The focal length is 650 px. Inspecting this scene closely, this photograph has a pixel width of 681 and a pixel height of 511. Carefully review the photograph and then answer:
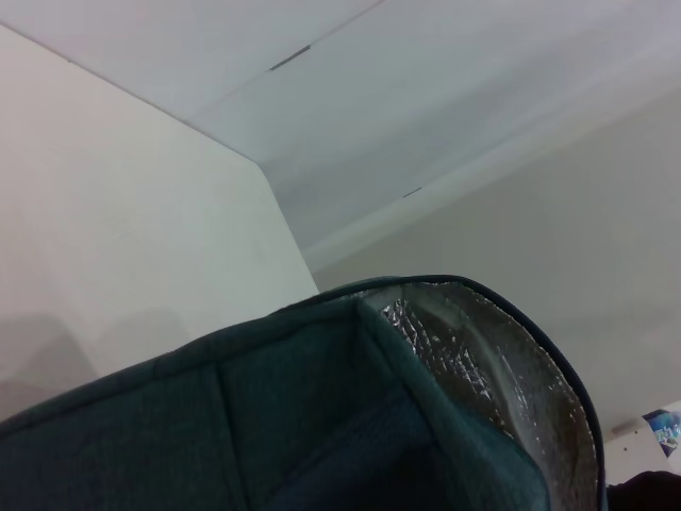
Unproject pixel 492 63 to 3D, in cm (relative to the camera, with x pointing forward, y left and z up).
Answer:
(81.9, -19.8, 24.6)

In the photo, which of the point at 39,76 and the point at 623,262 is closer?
the point at 39,76

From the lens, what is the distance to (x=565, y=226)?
1.50m

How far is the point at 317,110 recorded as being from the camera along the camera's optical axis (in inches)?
28.76

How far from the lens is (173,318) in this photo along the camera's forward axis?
17.54 inches

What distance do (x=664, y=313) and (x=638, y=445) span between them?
309 millimetres

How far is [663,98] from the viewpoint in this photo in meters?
1.45

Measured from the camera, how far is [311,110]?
2.374ft

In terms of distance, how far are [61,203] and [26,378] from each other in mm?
125

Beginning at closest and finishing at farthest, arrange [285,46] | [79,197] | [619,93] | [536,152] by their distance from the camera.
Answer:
[79,197], [285,46], [619,93], [536,152]

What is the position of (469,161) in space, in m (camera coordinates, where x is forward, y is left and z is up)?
(1.251, -0.261, 0.188)

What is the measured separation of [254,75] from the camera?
59.9 centimetres

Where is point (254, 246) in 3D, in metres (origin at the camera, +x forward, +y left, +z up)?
(0.662, 0.081, 0.013)

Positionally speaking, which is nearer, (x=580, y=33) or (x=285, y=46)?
(x=285, y=46)

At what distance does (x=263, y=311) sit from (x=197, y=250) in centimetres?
10.5

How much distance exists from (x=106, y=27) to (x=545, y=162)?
1.24m

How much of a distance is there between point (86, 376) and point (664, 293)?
1428 mm

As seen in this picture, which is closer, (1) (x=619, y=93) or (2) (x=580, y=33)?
(2) (x=580, y=33)

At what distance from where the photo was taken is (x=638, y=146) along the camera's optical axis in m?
1.46

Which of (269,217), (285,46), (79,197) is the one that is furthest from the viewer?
(269,217)

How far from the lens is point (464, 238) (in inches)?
60.72

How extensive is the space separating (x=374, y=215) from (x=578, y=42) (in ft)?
1.82

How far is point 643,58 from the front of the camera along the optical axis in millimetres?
1079
